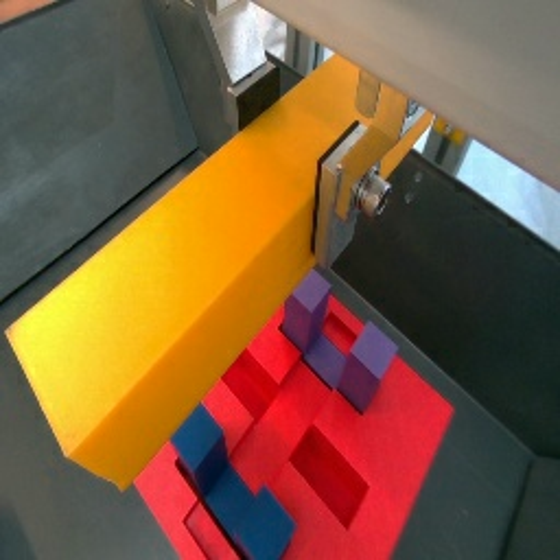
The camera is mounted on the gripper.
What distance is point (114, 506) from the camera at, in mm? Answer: 322 millimetres.
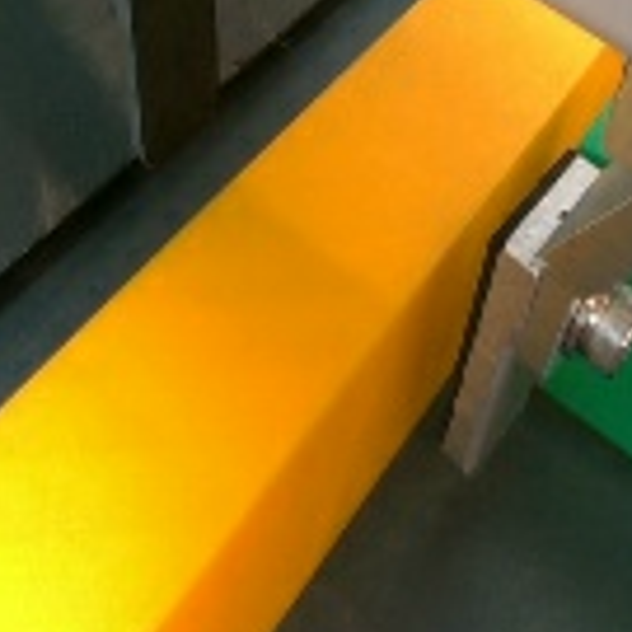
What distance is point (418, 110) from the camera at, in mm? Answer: 147 millimetres.
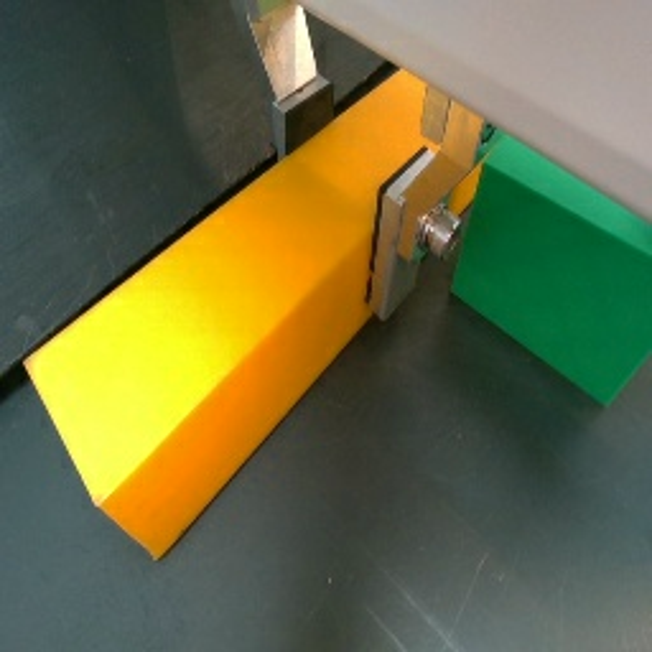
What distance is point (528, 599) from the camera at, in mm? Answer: 105 millimetres.
